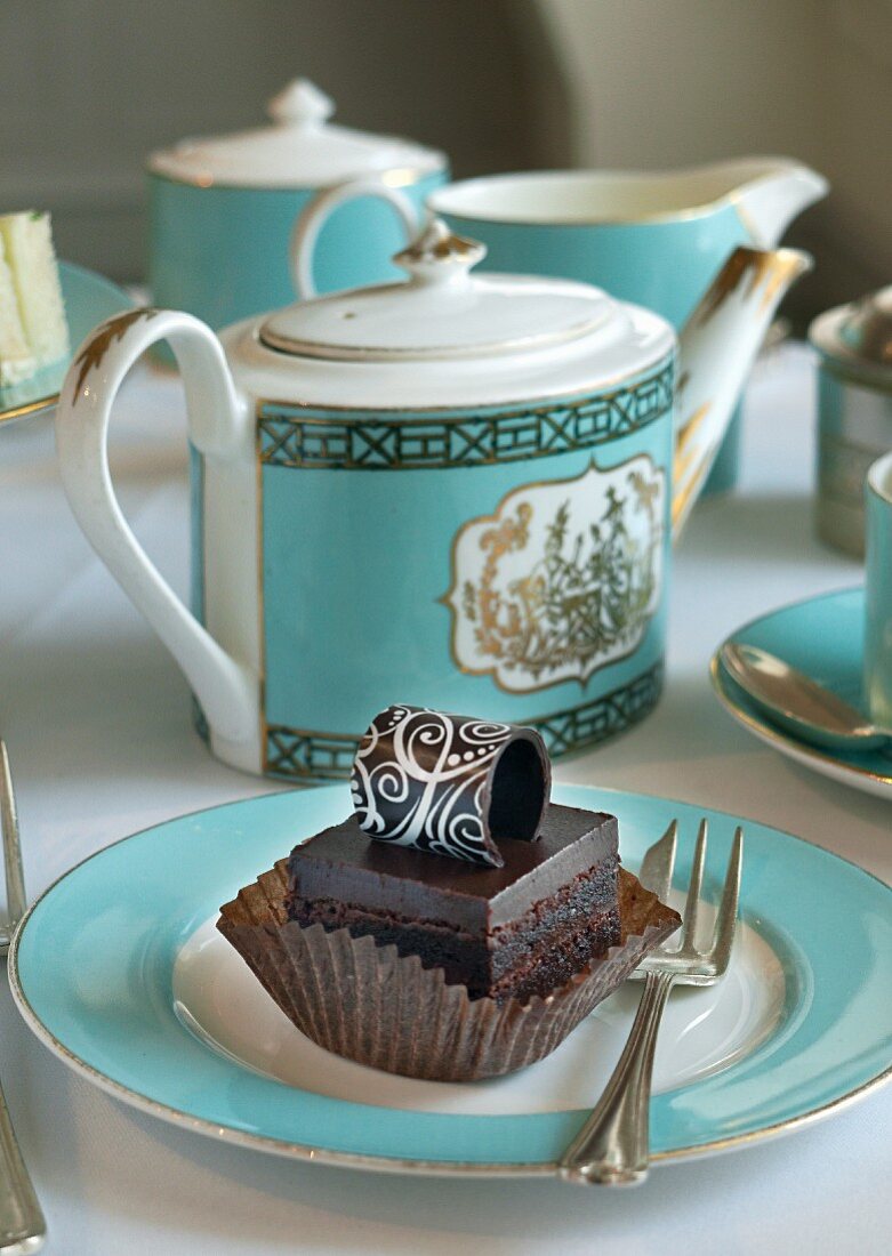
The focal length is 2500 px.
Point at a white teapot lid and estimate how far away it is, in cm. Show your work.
Position in the image: (444, 312)
Endpoints: (262, 324), (624, 306)
Size in pixels = √((624 - 262)² + (324 - 306)²) = 362 px
Actual size ≈ 8.1 cm
Depth = focal length · actual size / size in pixels = 2500 · 8.1 / 362 = 55.9 cm
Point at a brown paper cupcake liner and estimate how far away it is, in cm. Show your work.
Position in the image: (414, 995)
Endpoints: (248, 965), (620, 983)
Size in pixels = √((620 - 248)² + (983 - 965)²) = 372 px
Actual size ≈ 6.6 cm
Depth = focal length · actual size / size in pixels = 2500 · 6.6 / 372 = 44.4 cm
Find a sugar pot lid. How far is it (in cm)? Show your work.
Position in the image: (294, 150)
Endpoints: (149, 160), (442, 154)
Size in pixels = √((442 - 149)² + (160 - 154)²) = 293 px
Actual size ≈ 10.1 cm
Depth = focal length · actual size / size in pixels = 2500 · 10.1 / 293 = 86.2 cm
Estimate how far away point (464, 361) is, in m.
0.54
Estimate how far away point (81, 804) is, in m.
0.56
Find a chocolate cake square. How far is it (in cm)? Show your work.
Position in the image: (473, 902)
Endpoints: (289, 890), (618, 912)
Size in pixels = √((618 - 289)² + (912 - 890)²) = 330 px
Actual size ≈ 5.9 cm
Depth = focal length · actual size / size in pixels = 2500 · 5.9 / 330 = 44.7 cm
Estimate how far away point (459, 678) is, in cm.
55.5
